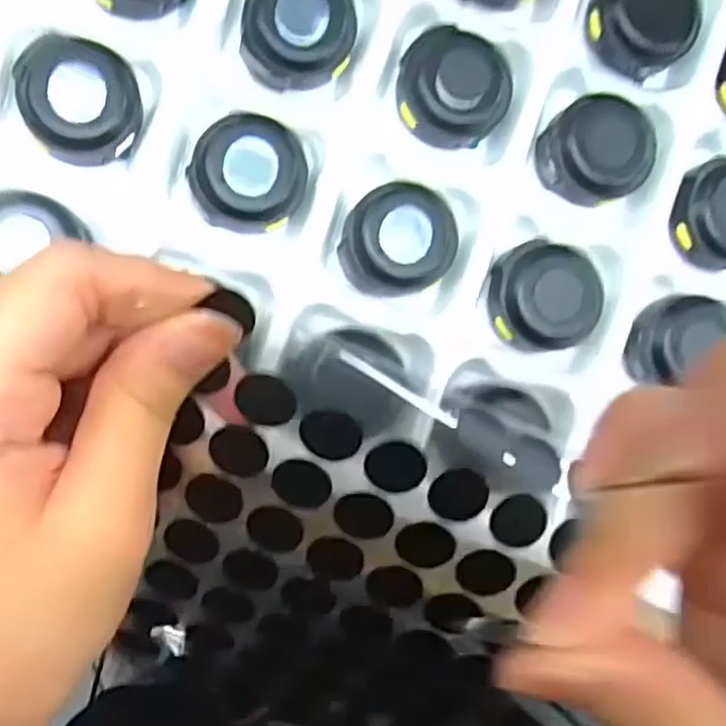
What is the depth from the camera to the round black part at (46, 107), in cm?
18.7
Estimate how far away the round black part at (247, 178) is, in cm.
19.3
